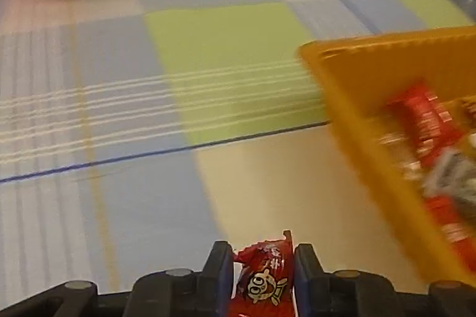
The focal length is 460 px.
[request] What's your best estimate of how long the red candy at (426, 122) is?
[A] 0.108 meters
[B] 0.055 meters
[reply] B
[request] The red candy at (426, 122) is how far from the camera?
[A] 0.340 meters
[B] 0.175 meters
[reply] A
